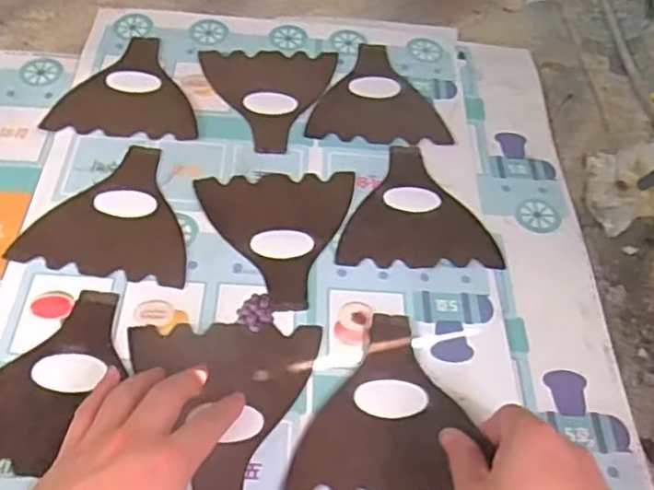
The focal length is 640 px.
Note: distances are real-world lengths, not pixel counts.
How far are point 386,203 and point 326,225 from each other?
0.057m

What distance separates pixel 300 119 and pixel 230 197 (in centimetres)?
11.2

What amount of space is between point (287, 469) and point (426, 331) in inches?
5.74

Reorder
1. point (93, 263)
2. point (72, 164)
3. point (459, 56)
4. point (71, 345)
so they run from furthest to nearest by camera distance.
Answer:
point (459, 56) → point (72, 164) → point (93, 263) → point (71, 345)

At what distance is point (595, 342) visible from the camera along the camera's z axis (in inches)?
19.22

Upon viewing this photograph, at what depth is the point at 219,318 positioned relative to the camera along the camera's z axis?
0.475 meters

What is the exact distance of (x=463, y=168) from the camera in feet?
1.916

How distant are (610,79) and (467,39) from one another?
15.7 centimetres

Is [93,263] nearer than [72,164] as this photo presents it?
Yes

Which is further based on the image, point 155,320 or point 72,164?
point 72,164

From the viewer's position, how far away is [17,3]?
0.632 m

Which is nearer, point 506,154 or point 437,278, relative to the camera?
point 437,278

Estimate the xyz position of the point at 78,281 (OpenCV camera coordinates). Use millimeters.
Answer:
(-188, 28, 485)

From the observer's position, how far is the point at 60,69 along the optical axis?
0.616m

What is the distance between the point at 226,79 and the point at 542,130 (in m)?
0.312

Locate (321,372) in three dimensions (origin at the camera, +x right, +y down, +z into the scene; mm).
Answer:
(-4, 91, 458)

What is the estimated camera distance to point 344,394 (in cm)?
44.1

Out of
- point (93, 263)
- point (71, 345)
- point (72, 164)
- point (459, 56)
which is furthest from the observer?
point (459, 56)

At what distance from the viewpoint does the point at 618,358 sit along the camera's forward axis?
1.578 ft

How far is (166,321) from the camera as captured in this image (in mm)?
470

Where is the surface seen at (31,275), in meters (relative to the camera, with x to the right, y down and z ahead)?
(-0.223, 0.023, 0.483)

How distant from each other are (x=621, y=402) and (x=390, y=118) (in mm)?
316

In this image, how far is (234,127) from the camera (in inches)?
23.09
